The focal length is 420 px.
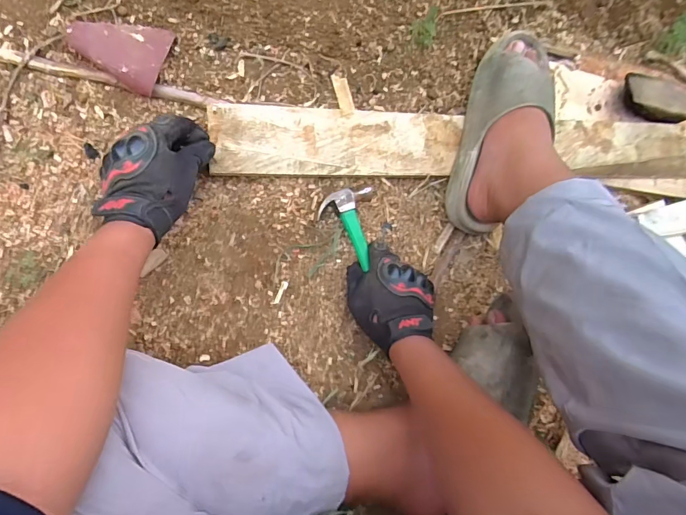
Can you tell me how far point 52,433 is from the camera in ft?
0.814

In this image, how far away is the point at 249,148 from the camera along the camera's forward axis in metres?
0.532

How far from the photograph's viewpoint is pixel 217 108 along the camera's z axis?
51.4 cm

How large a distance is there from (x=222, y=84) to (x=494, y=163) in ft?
1.214

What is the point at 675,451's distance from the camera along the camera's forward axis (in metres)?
0.286

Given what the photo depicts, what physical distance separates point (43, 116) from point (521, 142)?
0.577 m

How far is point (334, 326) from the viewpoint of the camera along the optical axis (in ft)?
1.824

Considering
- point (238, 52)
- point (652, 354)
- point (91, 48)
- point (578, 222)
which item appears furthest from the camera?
point (238, 52)

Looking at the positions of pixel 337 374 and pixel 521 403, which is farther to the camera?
pixel 337 374

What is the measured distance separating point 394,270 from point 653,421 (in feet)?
0.950

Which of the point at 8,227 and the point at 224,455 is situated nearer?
the point at 224,455

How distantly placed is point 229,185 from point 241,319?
0.178 meters

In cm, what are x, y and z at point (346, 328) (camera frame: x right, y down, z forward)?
(0.3, 9.6, 56.1)

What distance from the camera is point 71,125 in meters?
0.487

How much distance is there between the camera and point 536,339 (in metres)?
0.412

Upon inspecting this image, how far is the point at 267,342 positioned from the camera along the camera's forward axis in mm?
525

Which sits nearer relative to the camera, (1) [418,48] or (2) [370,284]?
(2) [370,284]

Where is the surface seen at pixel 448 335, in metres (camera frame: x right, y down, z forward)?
(0.144, 0.109, 0.585)

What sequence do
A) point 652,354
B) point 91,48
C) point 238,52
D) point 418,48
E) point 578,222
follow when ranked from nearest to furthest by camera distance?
1. point 652,354
2. point 578,222
3. point 91,48
4. point 238,52
5. point 418,48

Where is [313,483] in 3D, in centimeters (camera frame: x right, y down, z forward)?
(-2.9, 21.4, 39.1)

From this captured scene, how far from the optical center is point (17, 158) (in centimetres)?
47.0

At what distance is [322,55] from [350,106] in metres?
0.078

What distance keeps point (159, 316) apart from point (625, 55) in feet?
2.877
